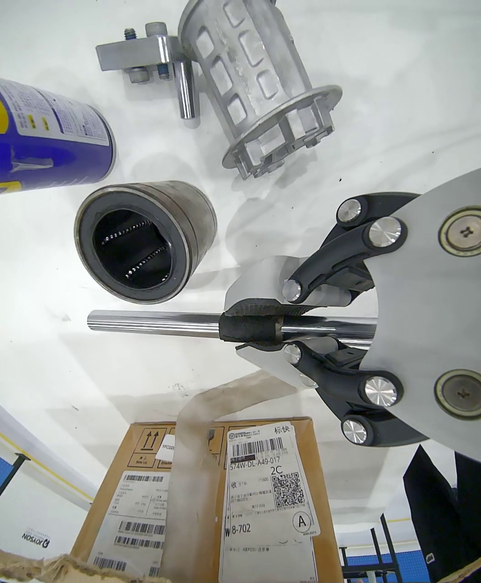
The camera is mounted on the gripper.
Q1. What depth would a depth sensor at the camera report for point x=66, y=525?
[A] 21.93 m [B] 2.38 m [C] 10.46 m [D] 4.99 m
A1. B

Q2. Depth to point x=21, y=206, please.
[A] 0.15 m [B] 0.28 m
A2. A

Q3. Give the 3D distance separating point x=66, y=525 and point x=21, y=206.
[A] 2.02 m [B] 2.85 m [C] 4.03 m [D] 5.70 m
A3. C

